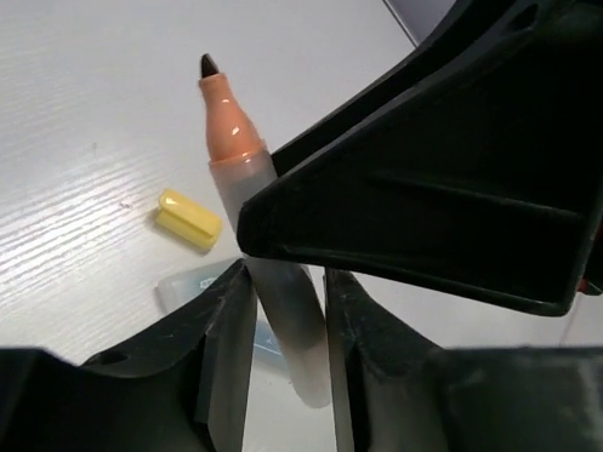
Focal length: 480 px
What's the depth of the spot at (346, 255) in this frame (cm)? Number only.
11.7

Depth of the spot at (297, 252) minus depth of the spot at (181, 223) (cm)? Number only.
-17.9

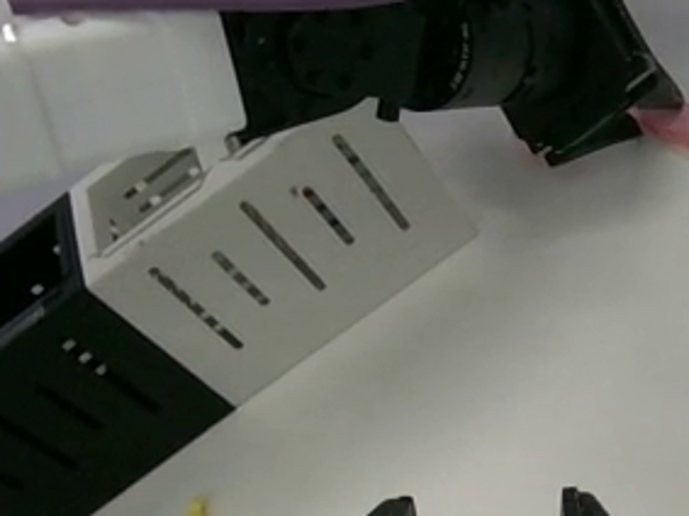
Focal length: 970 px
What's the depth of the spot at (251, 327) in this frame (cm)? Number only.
58.7

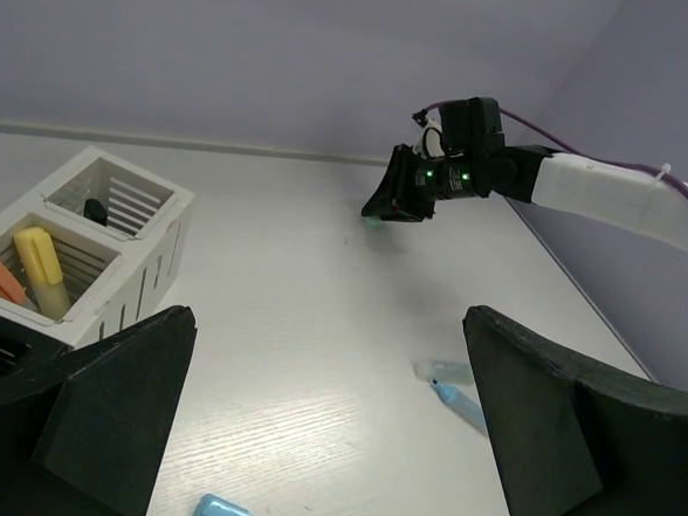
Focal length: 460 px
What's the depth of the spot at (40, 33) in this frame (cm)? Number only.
55.2

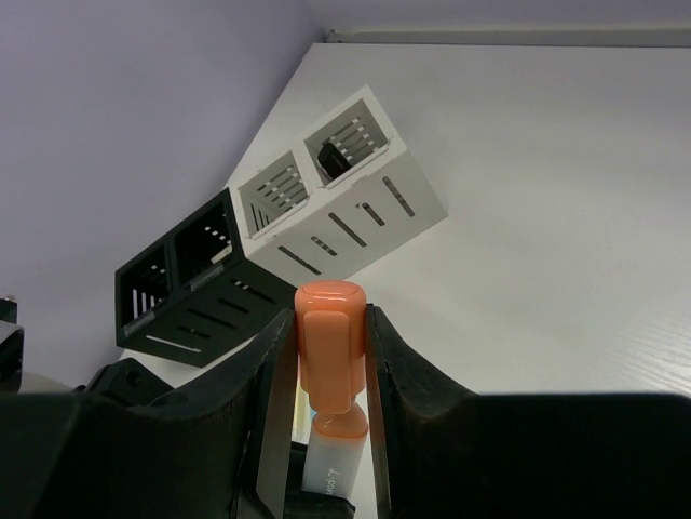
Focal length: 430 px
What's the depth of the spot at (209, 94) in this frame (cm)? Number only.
66.2

